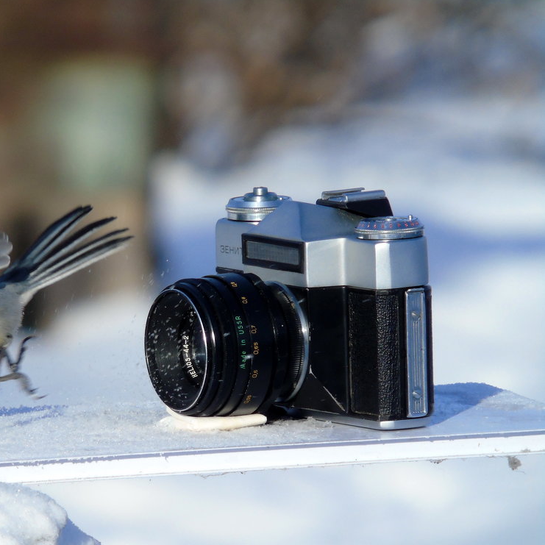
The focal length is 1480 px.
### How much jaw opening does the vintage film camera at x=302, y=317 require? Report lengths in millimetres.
My estimate is 118mm.

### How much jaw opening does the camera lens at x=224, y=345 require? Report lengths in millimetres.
My estimate is 58mm.

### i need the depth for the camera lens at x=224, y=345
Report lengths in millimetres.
Roughly 595mm from the viewpoint.

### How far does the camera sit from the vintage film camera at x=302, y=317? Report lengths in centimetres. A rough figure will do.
Looks like 61cm.

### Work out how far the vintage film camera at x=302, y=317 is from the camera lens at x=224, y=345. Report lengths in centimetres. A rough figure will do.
My estimate is 4cm.

